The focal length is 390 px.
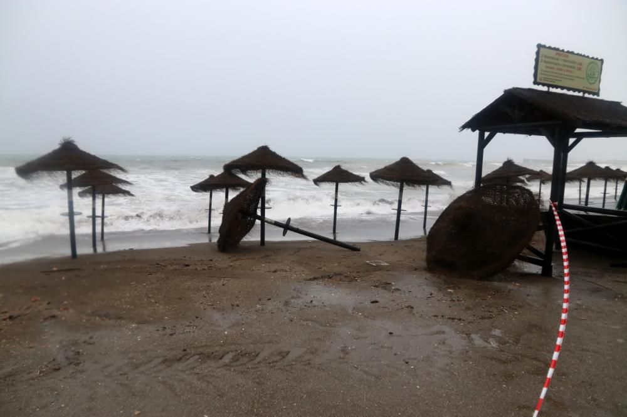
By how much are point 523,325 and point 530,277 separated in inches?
99.5

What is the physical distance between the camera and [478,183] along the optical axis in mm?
8258

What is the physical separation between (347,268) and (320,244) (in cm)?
378

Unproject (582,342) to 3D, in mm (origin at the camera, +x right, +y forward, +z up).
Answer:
(2876, 4137, -1436)

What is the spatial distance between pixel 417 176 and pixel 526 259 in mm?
5620

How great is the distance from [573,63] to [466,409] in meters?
8.07

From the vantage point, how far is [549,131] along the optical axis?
6.99m

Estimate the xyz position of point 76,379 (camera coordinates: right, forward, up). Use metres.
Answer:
(-2.12, 3.46, -1.53)

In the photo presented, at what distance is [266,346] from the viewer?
13.4ft

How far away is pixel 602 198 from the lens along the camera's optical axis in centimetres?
2983

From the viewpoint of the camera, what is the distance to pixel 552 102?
22.8 ft

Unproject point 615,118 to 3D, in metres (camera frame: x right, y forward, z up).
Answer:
(5.82, 7.47, 1.74)

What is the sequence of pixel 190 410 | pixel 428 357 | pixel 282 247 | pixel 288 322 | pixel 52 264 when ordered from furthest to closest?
1. pixel 282 247
2. pixel 52 264
3. pixel 288 322
4. pixel 428 357
5. pixel 190 410

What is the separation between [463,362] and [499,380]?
0.37 metres

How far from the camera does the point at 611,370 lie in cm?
357

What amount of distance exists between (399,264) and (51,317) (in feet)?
19.5

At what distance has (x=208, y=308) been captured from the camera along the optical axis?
523 cm

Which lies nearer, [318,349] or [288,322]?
[318,349]

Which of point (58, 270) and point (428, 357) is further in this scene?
point (58, 270)

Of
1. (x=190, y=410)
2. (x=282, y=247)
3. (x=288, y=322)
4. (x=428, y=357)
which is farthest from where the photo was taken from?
(x=282, y=247)

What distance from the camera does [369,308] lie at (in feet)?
17.2

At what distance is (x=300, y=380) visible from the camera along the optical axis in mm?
3439

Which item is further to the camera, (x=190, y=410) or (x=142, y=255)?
(x=142, y=255)
